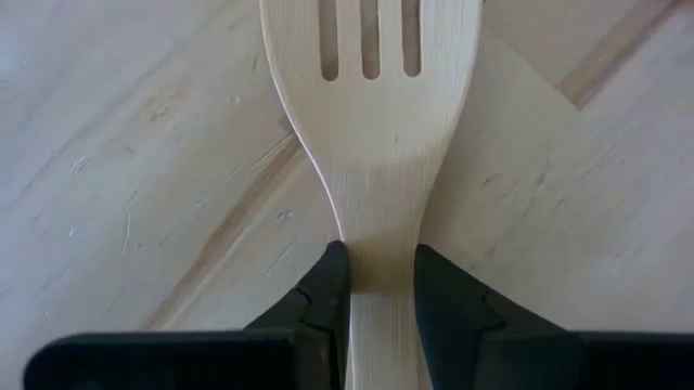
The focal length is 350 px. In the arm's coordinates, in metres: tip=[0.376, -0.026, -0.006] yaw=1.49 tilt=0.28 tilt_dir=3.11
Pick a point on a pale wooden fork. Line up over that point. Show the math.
Pale wooden fork: at (373, 119)
Where the gripper would land: (382, 259)
Gap right in the picture ≈ -0.004 m
Gap up in the picture ≈ 0.040 m
Picture right, in the arm's axes = (cos(yaw), sin(yaw)) = (cos(1.49), sin(1.49)) = (0.081, 0.997)
Picture up, in the arm's axes = (-sin(yaw), cos(yaw)) = (-0.997, 0.081)
Move = gap right × picture right + gap up × picture up = -0.004 × (0.081, 0.997) + 0.040 × (-0.997, 0.081) = (-0.040, -0.001) m
New position = tip + move = (0.376, -0.026) + (-0.040, -0.001) = (0.336, -0.027) m
Length of the move = √((-0.040)² + (-0.001)²) = 0.040 m
Lined up already (within 0.02 m)? 0.040 ≥ 0.02, so no
